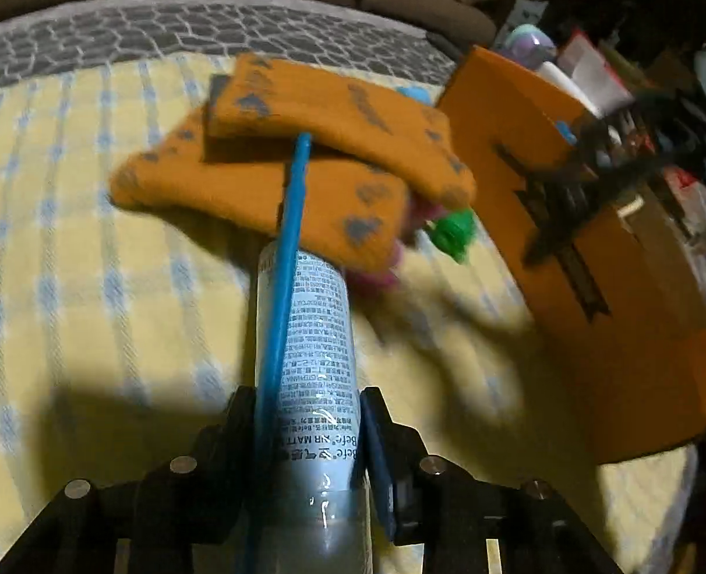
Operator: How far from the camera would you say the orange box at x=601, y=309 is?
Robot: 18 cm
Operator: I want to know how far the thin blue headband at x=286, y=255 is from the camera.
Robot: 10 cm
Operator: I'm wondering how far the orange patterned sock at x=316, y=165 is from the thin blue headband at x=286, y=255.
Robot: 5 cm
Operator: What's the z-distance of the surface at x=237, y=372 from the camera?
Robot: 12 cm
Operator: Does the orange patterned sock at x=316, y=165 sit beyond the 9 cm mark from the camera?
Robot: yes
